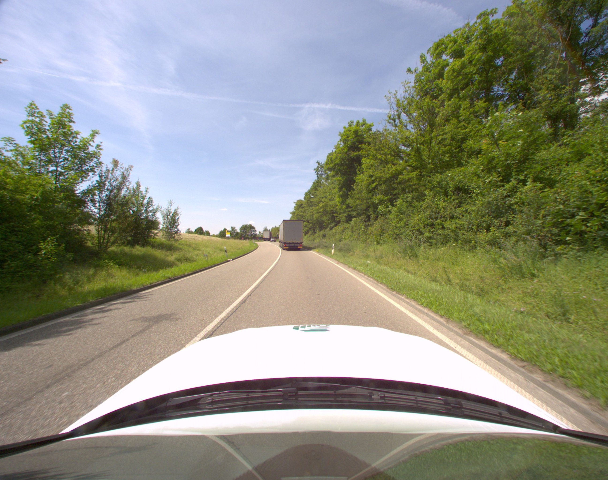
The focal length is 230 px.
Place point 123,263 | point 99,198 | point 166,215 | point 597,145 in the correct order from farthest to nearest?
point 166,215, point 99,198, point 123,263, point 597,145

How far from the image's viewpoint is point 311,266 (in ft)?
40.4

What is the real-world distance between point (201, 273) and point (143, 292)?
391cm

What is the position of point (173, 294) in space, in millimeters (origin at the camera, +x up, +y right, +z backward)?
(-1640, -3992, -6728)

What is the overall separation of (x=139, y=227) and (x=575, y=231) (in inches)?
812

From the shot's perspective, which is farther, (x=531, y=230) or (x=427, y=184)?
(x=427, y=184)

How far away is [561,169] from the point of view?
221 inches

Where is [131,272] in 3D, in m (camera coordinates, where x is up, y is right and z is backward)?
(-1.58, -8.40, -10.81)

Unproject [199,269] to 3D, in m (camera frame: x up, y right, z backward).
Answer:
(-1.61, -5.78, -12.14)

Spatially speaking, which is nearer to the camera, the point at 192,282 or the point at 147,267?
the point at 192,282

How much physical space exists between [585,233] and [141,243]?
2031 centimetres

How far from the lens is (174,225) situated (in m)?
20.6

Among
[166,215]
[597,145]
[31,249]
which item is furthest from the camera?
[166,215]

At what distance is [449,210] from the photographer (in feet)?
31.6

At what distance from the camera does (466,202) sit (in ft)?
31.1

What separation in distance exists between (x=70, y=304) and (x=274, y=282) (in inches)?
203

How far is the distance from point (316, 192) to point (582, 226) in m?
42.6

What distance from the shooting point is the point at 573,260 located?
192 inches

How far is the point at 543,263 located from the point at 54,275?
15151 mm

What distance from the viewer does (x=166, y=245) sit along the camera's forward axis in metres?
17.6

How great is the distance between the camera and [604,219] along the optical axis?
4869 mm

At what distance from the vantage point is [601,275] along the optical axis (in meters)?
4.23
